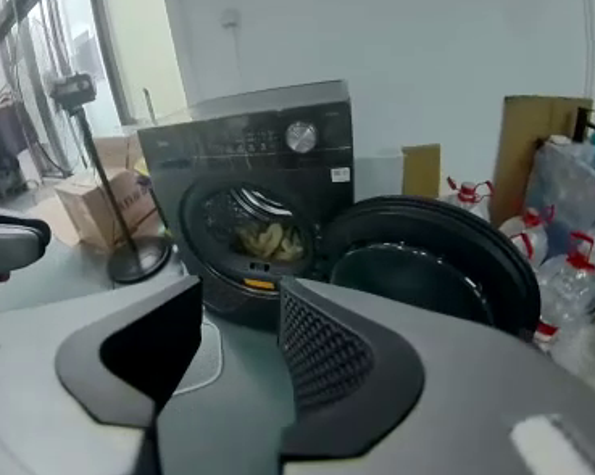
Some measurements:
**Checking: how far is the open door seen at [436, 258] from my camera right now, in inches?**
16.3

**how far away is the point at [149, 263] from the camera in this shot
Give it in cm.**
124.8

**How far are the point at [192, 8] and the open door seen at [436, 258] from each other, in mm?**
1446

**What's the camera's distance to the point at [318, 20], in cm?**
80.3

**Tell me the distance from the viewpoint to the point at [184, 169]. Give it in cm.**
58.0

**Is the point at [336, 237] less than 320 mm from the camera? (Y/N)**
N

